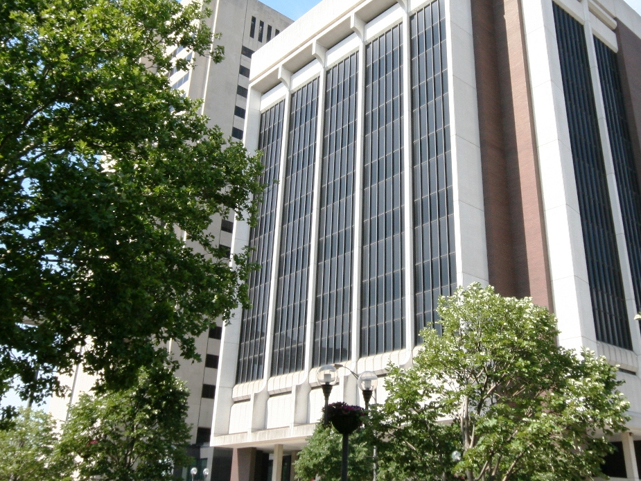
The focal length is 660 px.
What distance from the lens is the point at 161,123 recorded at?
52.3 ft

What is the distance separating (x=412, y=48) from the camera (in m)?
52.6

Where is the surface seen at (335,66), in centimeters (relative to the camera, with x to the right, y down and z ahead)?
(141, -1637, 6050)

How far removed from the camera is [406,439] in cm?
1648

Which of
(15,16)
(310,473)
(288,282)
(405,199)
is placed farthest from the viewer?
(288,282)

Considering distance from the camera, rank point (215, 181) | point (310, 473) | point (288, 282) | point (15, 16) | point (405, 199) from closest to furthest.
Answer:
point (15, 16), point (215, 181), point (310, 473), point (405, 199), point (288, 282)

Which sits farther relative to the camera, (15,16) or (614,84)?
(614,84)

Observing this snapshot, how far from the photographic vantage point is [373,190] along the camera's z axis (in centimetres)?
5174

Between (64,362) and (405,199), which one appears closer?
(64,362)

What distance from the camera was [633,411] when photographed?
4056cm

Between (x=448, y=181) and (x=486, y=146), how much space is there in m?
4.43

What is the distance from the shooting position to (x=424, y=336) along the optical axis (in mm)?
19251

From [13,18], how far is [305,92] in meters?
50.5

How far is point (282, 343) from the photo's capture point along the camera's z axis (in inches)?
2195

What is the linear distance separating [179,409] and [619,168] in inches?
1610

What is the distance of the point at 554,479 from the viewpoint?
16413 mm

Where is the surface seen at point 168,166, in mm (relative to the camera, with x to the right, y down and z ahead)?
(-3421, -1705, 15183)

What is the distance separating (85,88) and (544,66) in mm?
39682

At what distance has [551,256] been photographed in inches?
1675

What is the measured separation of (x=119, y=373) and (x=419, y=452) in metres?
7.31

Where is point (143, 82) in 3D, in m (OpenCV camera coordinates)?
(-4.05, -3.67, 15.36)

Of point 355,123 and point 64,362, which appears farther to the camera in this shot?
point 355,123

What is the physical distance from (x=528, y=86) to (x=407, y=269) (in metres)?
16.8
